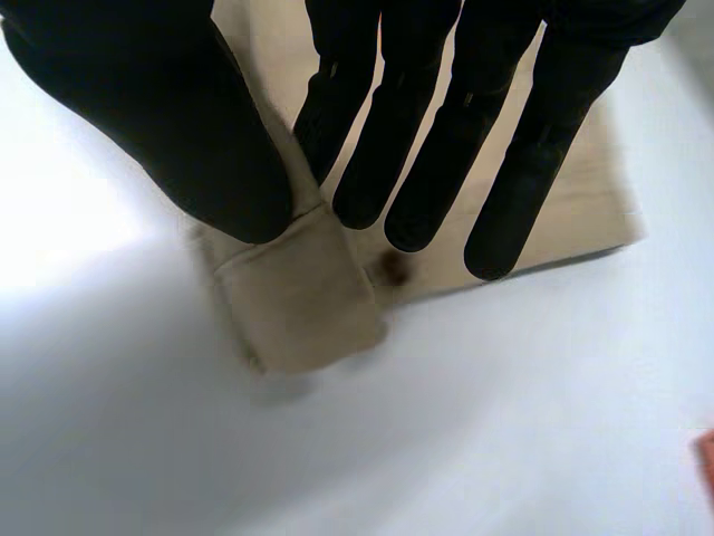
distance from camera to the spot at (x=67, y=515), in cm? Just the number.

15.3

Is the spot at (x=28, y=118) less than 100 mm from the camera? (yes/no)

no

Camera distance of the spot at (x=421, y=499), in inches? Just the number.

8.0

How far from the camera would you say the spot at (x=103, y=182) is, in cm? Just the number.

18.3

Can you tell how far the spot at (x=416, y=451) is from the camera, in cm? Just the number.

20.8

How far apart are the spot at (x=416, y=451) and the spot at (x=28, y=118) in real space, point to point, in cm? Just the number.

22.3

